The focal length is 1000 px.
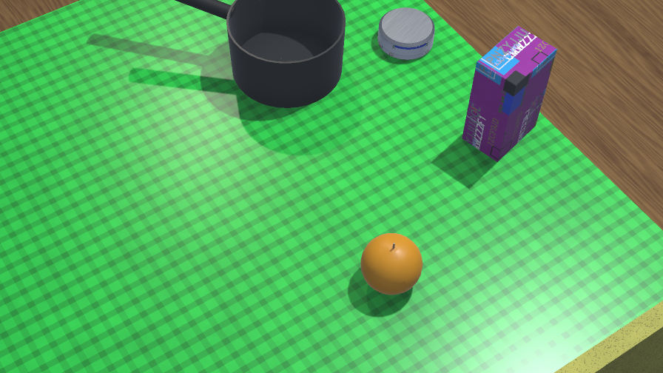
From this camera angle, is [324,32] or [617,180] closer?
[324,32]

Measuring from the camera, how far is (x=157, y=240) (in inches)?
51.30

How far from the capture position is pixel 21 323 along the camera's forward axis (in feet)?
4.02

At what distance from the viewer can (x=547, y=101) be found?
104.10 inches

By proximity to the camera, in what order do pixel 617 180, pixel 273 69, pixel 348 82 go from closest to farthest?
pixel 273 69 → pixel 348 82 → pixel 617 180

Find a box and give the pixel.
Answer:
[507,92]

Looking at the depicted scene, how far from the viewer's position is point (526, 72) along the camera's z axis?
1282 millimetres

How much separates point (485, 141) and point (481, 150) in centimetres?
2.3

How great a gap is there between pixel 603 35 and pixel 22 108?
6.053 ft

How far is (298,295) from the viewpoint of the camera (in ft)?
4.12

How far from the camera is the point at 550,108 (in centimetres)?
262.8

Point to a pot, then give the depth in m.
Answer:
(283, 42), 1.521 m

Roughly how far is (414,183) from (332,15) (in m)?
0.29

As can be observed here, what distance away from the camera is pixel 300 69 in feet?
4.54

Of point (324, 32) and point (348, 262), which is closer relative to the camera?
point (348, 262)

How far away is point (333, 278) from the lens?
4.178 feet

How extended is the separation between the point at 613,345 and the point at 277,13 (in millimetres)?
810

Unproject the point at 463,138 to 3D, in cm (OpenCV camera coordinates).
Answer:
(18.7, -6.9, 141.3)

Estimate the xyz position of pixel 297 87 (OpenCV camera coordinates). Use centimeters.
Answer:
(-4.8, -14.0, 141.3)

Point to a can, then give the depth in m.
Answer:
[406, 33], 1.494 m
